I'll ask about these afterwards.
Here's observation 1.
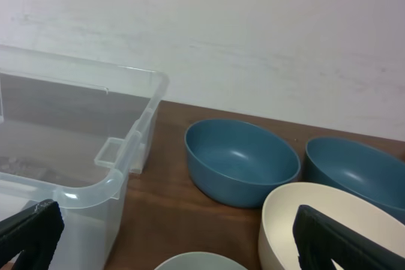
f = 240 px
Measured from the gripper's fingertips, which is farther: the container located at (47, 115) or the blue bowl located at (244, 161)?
the container
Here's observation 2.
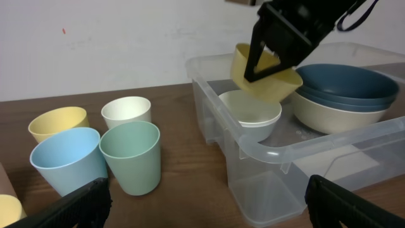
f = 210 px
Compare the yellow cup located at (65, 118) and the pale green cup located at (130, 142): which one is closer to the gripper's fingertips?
the pale green cup
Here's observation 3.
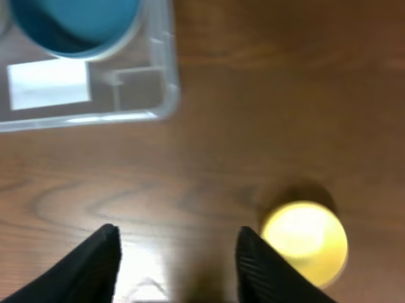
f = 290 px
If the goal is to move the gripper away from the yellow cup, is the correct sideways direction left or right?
left
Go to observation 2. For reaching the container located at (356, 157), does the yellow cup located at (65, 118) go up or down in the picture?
down
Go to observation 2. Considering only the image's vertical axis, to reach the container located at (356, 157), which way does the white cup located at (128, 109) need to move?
down
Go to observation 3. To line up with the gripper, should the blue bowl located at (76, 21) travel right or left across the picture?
right
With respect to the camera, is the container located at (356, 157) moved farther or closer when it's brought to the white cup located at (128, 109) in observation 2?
farther
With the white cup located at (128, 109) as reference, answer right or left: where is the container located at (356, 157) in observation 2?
right
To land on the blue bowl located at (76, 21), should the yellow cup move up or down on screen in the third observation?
up
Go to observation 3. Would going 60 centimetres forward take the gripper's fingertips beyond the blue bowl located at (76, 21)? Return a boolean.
true
